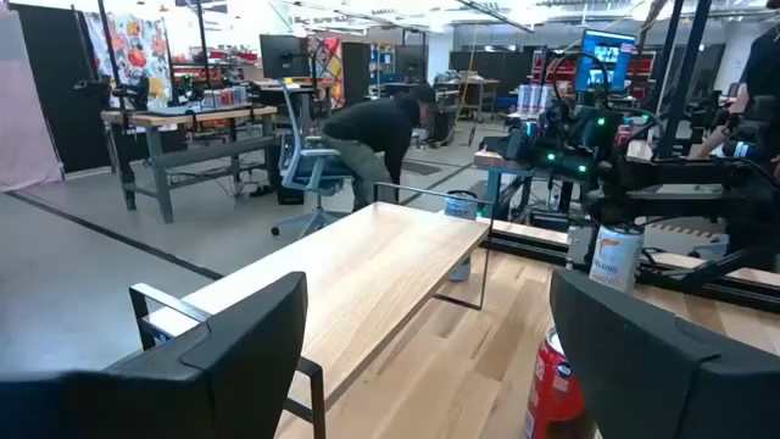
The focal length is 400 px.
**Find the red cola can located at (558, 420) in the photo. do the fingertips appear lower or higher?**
The fingertips are higher in the photo.

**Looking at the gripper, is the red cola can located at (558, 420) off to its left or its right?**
The answer is right.

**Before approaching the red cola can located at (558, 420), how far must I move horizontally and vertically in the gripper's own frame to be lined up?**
You'd move 14.3cm to the right and 24.0cm down.

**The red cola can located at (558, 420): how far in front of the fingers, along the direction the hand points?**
I'd say 18.3cm.

